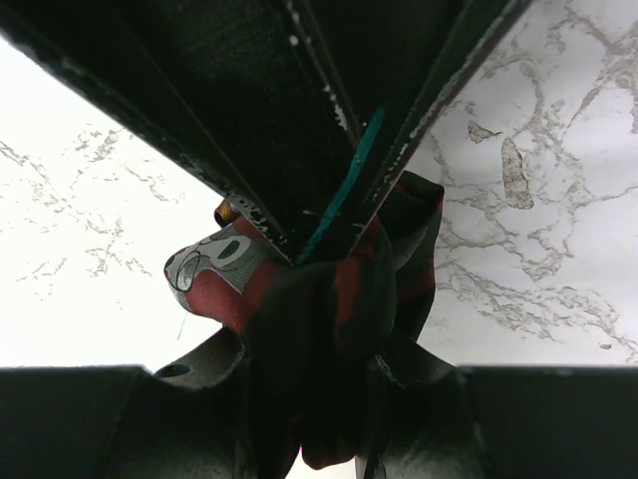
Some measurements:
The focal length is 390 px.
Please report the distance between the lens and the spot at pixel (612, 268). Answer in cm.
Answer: 14.5cm
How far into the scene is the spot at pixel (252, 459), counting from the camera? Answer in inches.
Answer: 2.9in
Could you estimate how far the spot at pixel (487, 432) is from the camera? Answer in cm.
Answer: 3.2cm
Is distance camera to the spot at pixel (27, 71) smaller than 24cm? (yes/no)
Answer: Yes
